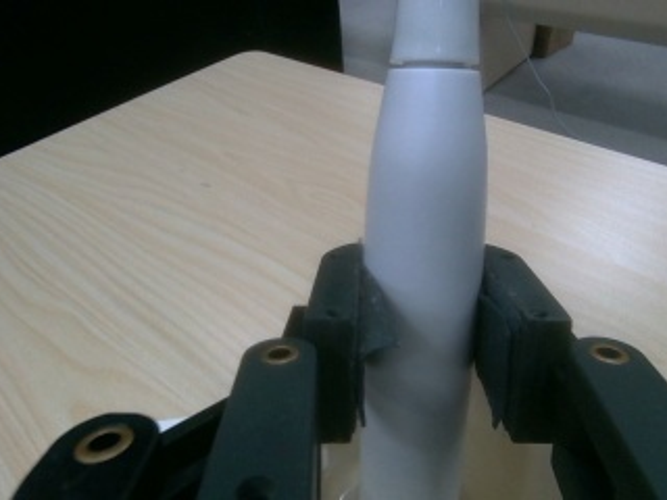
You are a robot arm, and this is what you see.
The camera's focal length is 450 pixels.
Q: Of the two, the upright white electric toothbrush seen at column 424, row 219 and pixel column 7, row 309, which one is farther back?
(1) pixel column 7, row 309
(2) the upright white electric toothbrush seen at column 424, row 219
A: 1
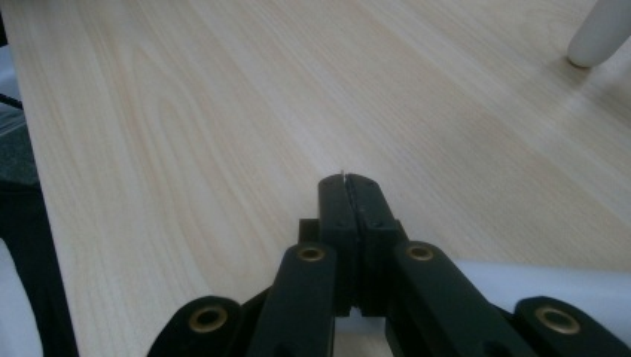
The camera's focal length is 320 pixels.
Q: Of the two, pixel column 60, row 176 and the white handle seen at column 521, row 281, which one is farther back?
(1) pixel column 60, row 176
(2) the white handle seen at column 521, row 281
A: 1
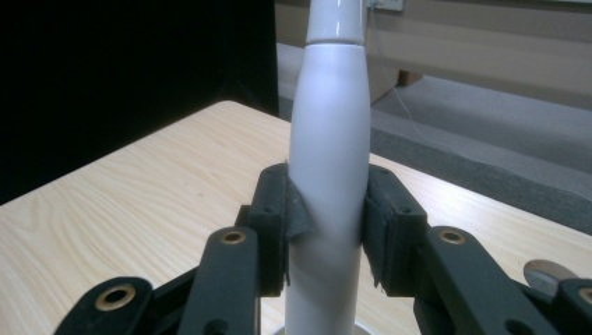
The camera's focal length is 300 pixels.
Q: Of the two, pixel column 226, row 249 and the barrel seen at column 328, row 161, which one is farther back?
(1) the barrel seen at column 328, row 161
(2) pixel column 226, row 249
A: 1
